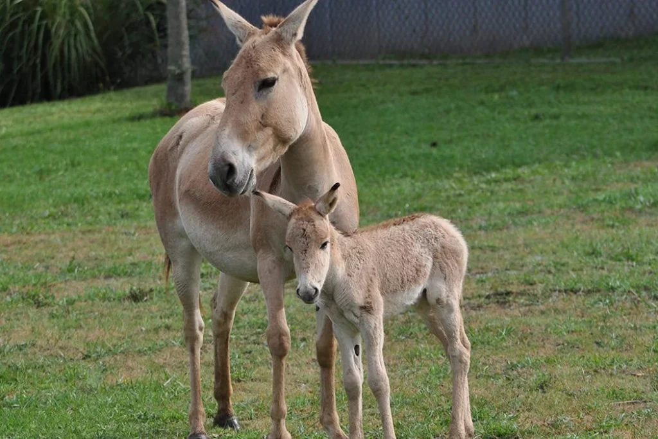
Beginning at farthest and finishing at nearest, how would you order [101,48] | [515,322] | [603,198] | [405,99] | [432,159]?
[101,48] → [405,99] → [432,159] → [603,198] → [515,322]

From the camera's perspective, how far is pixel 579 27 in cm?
3866

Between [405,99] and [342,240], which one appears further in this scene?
[405,99]

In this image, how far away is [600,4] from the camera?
125 ft

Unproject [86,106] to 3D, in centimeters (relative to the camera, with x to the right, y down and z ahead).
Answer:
(-398, -185, 3647)

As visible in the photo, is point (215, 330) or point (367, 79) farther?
point (367, 79)

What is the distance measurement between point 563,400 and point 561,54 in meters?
25.9

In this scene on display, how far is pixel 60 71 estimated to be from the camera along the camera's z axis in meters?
38.6

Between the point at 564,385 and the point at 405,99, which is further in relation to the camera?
the point at 405,99

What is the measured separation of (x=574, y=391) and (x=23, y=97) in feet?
94.0

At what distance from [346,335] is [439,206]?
1235 centimetres

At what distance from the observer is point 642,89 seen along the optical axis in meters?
32.5

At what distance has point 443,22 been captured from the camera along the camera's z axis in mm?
39750

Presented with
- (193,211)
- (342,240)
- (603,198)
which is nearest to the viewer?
(342,240)

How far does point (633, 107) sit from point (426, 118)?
286cm

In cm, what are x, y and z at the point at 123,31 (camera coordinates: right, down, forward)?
(-362, -331, 3912)

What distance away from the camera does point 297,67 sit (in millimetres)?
10734

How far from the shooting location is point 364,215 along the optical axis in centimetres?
2269

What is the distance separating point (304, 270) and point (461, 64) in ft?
95.0

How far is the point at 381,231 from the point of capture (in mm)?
11320

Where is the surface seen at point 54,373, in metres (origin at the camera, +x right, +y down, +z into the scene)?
(-1.83, 1.03, 14.83)

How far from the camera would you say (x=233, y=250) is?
40.5ft

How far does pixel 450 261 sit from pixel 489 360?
9.06 ft
